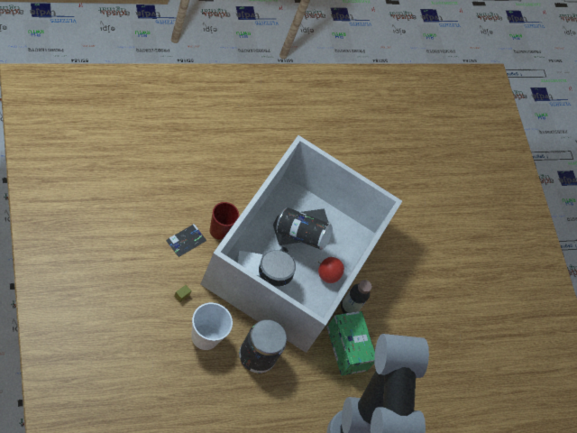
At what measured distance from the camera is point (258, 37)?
12.723ft

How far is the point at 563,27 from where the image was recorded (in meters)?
4.27

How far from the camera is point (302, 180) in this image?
2.82m

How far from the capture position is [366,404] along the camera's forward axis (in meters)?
2.37

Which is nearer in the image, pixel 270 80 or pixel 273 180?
pixel 273 180

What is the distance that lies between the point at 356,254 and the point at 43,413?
0.86 meters

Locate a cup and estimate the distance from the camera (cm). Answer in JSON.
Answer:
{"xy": [223, 219], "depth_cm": 271.8}

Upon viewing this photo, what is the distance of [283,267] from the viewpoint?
102.67 inches

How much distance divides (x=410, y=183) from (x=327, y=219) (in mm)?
306

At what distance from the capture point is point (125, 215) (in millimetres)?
2684

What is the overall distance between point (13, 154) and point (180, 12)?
3.693ft

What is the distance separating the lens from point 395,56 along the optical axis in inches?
157.10

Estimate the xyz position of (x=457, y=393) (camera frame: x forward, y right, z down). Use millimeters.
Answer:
(2676, 408, 427)

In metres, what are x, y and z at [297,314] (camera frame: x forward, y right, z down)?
(2.512, 0.021, 0.221)

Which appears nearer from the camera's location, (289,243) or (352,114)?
(289,243)

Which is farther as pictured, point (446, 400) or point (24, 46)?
point (24, 46)

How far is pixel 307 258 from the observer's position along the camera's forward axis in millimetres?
2748

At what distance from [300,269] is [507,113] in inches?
32.54
